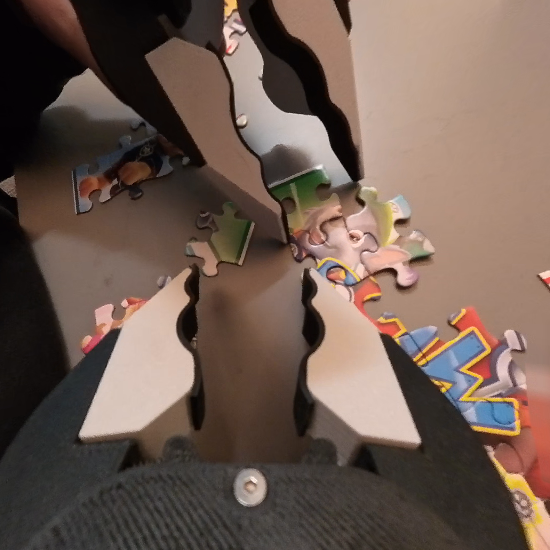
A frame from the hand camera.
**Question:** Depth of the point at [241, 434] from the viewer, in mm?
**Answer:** around 137 mm

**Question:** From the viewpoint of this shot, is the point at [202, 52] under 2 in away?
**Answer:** no

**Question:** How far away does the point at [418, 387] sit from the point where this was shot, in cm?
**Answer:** around 7.4 cm

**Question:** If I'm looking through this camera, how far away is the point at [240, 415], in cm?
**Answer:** around 14.0 cm

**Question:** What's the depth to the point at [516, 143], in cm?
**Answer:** around 17.0 cm

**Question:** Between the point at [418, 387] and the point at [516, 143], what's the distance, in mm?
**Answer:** around 167 mm

